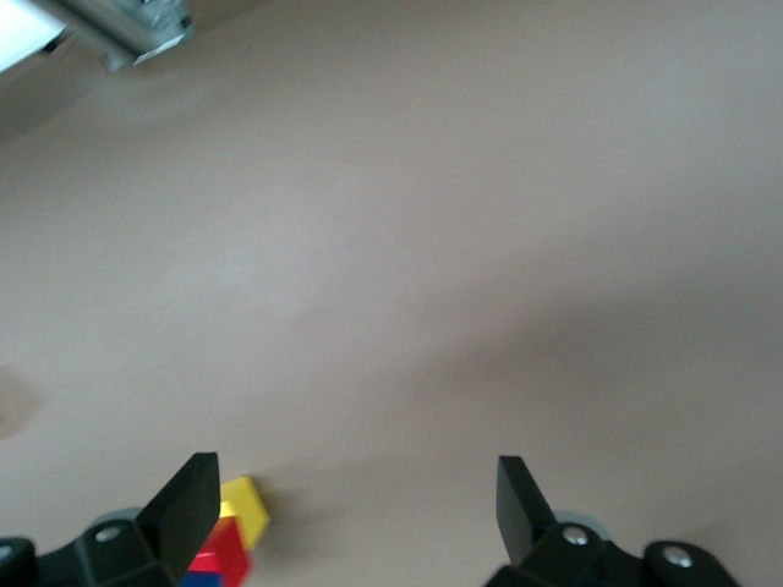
- jaw tip to the yellow block near (240,500) distance: 11.8 inches
- the red block near (222,555) left or right of hand: left
- jaw tips to the red block near (222,555) forward along the tool axis: 6.8 inches
